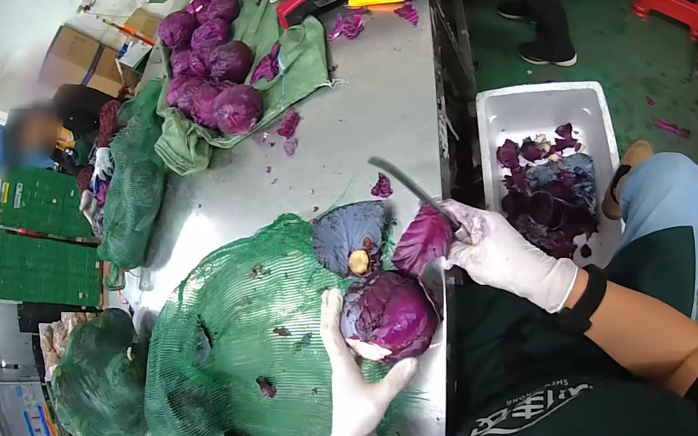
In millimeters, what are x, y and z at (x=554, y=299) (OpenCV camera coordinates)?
(183, 75, 250)

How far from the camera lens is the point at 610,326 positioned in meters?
0.226

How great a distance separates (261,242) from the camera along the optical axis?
49.7 centimetres

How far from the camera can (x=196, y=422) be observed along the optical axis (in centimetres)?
50.1

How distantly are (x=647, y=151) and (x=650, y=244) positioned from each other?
1.630 feet

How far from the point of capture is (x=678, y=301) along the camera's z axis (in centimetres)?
26.7

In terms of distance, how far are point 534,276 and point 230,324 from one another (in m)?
0.530

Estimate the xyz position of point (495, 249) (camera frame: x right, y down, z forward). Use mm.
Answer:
(133, 29, 281)

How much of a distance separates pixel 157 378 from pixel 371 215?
55.9 centimetres

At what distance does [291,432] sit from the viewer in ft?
1.458

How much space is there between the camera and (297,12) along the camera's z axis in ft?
1.884

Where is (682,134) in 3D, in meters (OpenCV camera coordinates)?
(1.264, -0.353, 0.755)

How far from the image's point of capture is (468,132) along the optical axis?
101.3cm

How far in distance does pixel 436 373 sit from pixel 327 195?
299 mm

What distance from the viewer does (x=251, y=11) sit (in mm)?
734

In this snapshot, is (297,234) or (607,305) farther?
(297,234)

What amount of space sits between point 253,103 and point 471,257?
478mm

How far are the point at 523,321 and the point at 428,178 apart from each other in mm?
258

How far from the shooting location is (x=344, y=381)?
12.35 inches
